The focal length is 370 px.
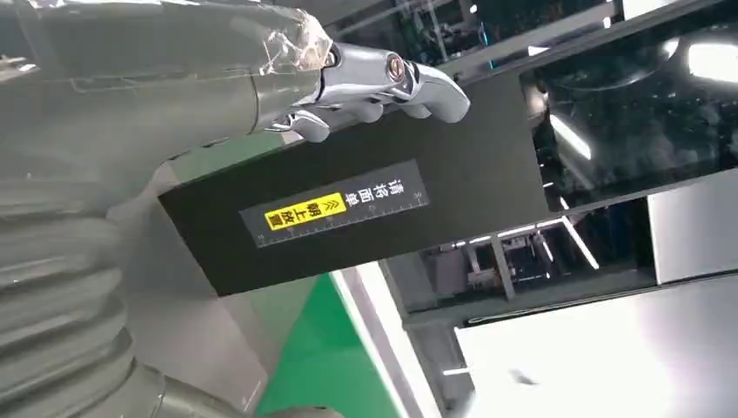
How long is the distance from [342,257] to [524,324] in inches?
108.72

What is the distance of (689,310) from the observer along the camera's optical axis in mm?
2490

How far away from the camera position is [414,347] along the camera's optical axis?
341.6 centimetres

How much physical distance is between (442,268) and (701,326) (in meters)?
1.80

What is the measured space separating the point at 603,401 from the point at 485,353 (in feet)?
3.13

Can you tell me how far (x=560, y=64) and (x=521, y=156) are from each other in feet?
0.27

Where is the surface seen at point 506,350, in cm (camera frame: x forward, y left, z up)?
(288.7, -101.8, -108.6)

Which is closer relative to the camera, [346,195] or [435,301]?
[346,195]

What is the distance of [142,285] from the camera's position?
38.7 centimetres

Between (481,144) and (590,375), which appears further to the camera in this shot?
(590,375)

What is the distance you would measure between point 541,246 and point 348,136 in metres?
2.83

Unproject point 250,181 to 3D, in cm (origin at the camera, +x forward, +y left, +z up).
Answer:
(40.5, 13.6, 3.2)

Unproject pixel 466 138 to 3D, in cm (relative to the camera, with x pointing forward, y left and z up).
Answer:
(34.4, -8.5, 6.6)

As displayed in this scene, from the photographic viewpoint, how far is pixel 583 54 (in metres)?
0.31

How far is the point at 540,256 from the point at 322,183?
2846 mm

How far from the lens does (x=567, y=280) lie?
285.7cm

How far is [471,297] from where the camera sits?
3.16 meters

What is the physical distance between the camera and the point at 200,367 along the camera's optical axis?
427 millimetres

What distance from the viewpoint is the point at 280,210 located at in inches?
16.17

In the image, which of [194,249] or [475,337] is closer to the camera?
[194,249]

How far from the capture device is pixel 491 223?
0.38m
